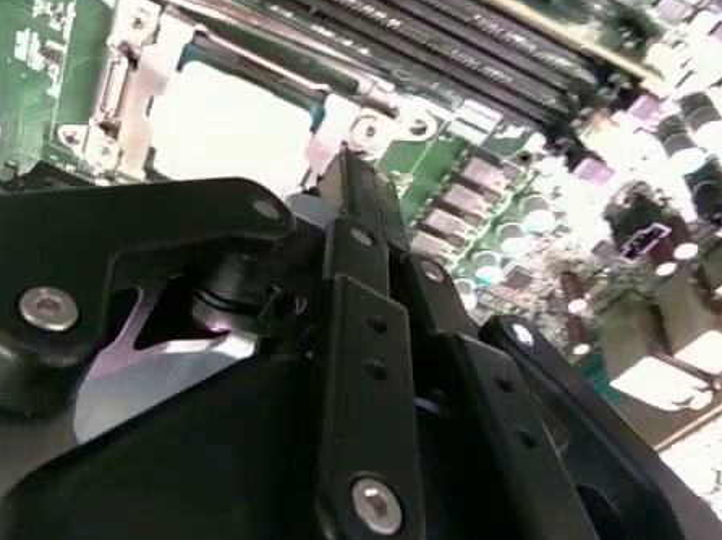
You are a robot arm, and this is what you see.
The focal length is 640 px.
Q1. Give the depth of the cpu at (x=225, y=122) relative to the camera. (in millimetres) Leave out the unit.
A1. 181

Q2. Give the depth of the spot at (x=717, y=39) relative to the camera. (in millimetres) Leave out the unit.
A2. 161

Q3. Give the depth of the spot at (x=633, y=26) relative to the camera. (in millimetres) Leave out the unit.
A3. 151

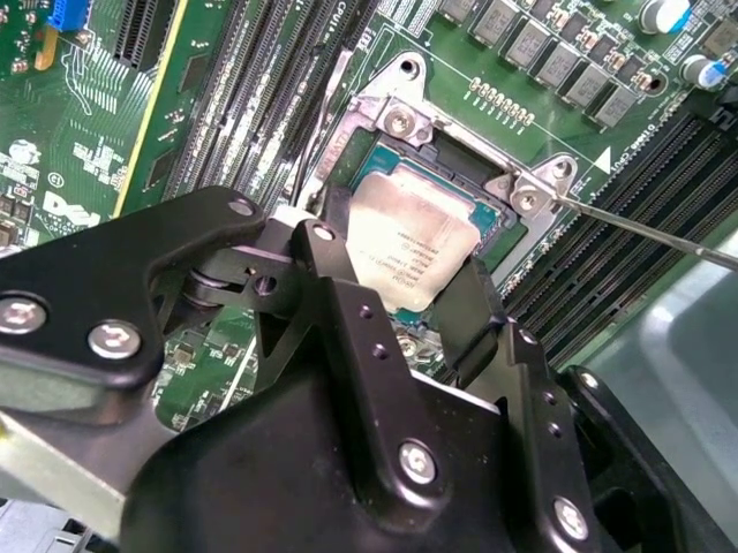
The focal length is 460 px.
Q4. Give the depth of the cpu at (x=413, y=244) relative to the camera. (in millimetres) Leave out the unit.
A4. 149

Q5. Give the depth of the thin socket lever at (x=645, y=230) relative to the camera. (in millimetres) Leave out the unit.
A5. 108

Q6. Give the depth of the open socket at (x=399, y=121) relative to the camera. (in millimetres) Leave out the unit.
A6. 130

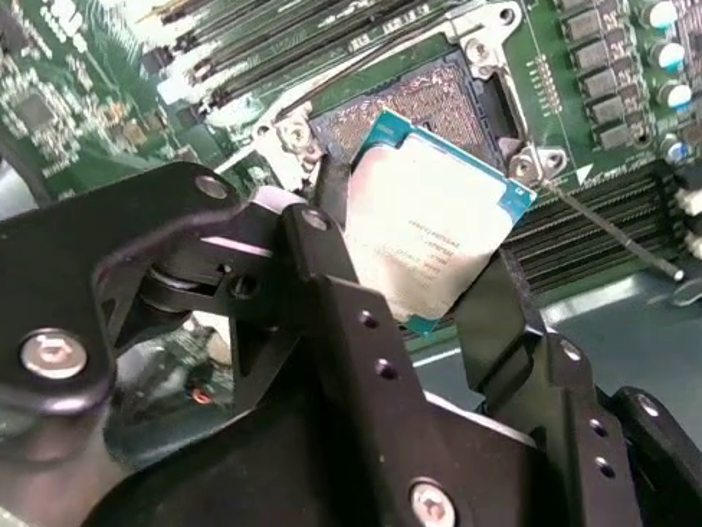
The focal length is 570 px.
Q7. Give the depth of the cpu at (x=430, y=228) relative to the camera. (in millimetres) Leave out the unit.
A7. 150

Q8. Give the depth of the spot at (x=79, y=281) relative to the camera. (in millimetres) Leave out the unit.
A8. 76

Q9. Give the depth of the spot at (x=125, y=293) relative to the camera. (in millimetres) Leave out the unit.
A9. 91

